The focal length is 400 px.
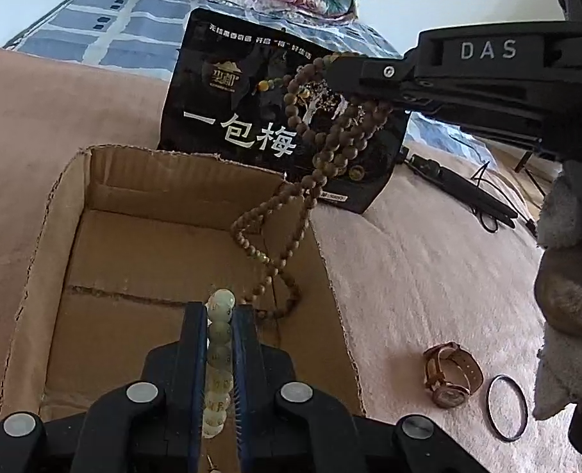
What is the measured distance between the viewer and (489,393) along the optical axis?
12.71 inches

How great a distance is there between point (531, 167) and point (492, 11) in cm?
98.6

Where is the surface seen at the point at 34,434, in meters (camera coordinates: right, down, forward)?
(-0.045, 0.038, 0.055)

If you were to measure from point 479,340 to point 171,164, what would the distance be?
34.2 cm

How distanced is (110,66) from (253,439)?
558 mm

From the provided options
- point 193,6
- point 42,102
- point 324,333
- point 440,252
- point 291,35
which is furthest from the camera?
point 193,6

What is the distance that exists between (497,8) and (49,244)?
2058mm

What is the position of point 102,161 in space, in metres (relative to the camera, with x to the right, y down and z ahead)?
(-0.138, -0.055, 0.265)

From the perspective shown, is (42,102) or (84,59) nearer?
(42,102)

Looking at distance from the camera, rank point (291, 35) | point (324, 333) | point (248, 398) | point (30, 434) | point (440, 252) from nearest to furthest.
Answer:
point (30, 434) < point (248, 398) < point (324, 333) < point (291, 35) < point (440, 252)

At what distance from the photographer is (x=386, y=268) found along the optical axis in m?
0.39

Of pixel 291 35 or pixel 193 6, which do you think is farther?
pixel 193 6

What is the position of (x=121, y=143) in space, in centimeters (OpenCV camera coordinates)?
(-16.8, -9.4, 36.4)

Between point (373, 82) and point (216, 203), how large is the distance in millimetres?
183

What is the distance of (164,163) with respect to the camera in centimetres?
28.2

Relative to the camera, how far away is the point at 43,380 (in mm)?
182

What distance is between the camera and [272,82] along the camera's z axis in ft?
1.13

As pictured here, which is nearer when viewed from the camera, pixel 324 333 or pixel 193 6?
pixel 324 333

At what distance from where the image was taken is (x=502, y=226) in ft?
1.91

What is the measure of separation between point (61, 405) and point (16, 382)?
51 mm

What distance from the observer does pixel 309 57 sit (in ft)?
1.11

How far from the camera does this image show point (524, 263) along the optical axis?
53.2cm

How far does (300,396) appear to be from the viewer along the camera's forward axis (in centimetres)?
7.9
